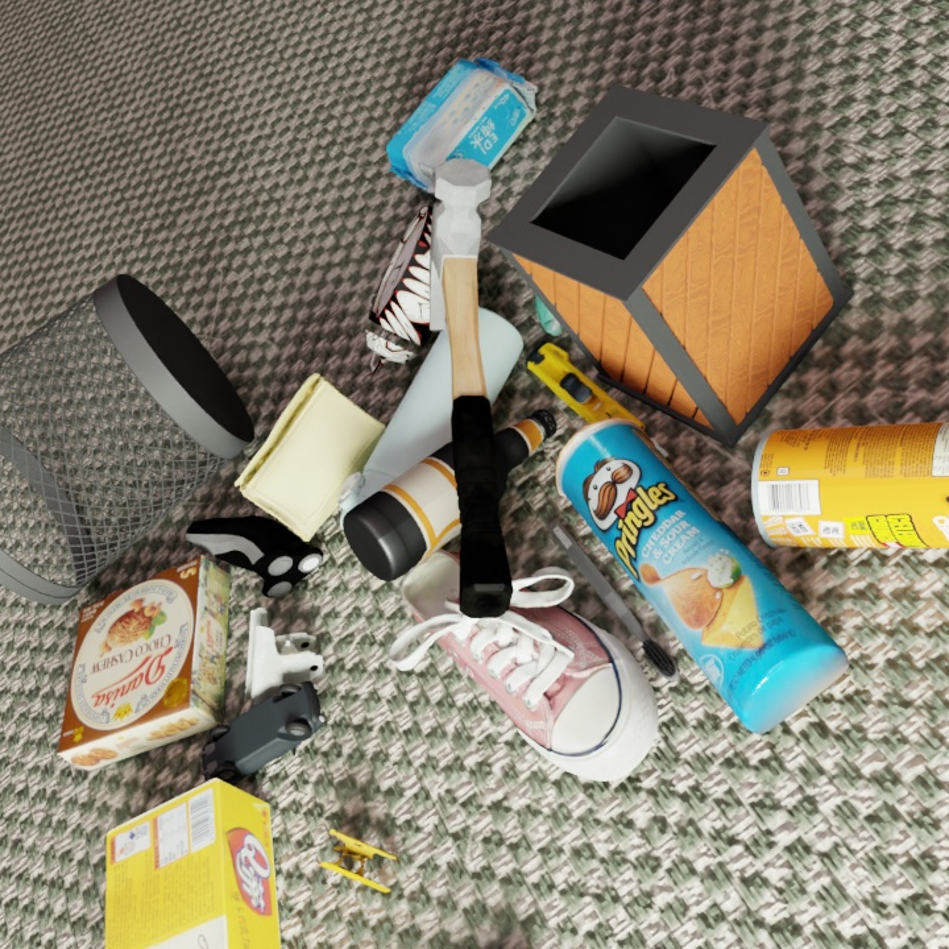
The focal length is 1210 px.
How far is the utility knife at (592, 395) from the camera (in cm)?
91.5
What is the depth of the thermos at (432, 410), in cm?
94.9
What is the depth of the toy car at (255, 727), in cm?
90.9
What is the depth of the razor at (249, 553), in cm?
102.3
